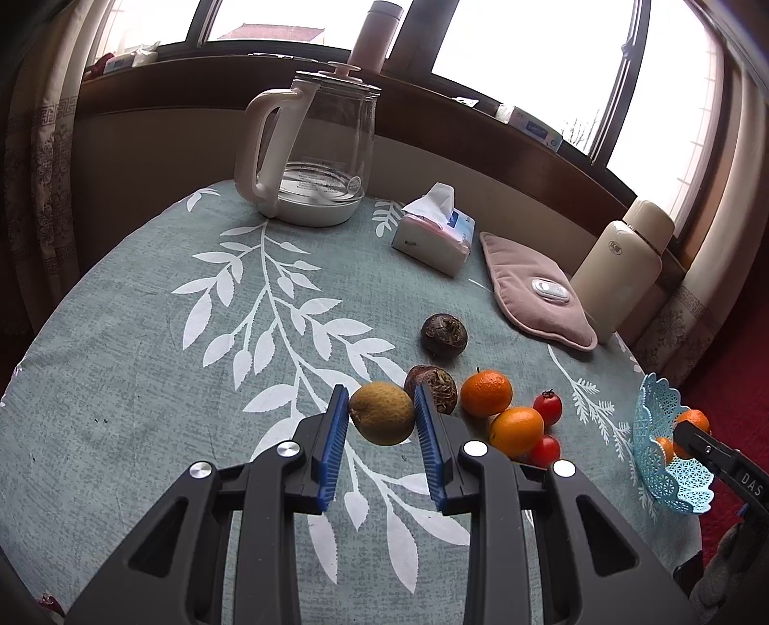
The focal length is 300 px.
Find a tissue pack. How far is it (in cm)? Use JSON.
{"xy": [433, 233], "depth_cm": 34.0}
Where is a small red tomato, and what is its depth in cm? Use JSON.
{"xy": [548, 404], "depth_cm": 21.9}
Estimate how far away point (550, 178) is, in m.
0.49
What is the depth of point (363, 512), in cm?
13.8
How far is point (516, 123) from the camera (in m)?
0.43
